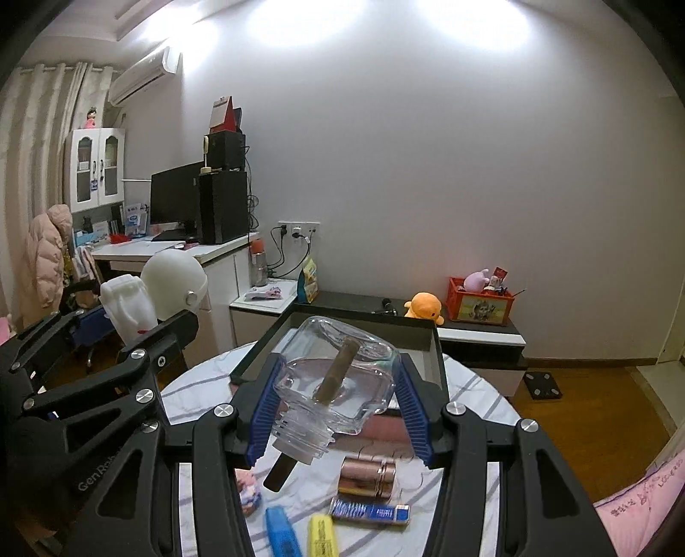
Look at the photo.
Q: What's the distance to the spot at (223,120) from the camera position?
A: about 102.9 cm
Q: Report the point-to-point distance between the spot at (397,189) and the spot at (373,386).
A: about 130.1 cm
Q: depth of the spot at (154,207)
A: about 139.7 cm
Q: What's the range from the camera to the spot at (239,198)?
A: about 127.3 cm
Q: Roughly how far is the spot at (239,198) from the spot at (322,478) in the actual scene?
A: about 135.4 cm
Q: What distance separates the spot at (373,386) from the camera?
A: about 10.6 cm
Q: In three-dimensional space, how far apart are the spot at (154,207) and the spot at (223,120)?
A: about 80.6 cm
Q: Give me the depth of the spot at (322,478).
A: about 23.4 cm
